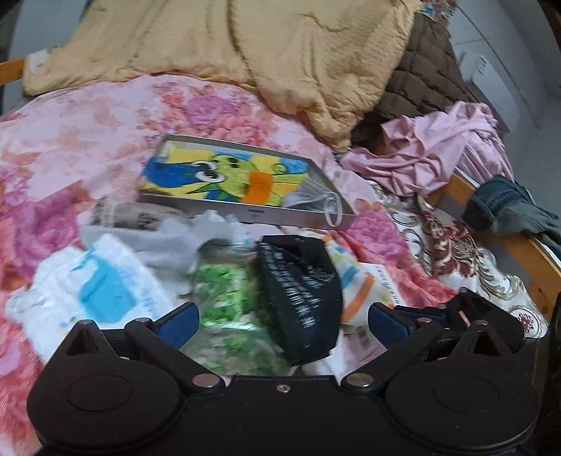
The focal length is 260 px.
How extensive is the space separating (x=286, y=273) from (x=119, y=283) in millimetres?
141

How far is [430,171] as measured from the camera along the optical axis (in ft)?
1.829

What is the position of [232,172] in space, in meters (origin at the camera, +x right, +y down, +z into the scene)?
(-0.102, -0.140, 0.506)

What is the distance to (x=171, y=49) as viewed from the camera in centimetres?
54.3

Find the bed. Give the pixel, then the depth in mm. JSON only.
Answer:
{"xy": [87, 116], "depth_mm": 351}

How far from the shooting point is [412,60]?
2.023 ft

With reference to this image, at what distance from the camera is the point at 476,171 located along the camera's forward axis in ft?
1.748

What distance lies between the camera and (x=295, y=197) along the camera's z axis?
44.6 cm

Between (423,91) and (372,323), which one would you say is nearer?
(372,323)

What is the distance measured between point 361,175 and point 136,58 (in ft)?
2.328

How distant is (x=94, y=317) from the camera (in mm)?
143

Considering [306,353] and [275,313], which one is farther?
[275,313]

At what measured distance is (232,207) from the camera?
362 millimetres

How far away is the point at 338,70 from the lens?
28.51 inches

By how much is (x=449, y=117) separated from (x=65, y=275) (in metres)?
0.888

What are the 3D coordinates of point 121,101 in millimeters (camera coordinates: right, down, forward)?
(-367, -319, 448)

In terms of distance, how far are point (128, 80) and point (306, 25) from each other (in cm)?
67.7
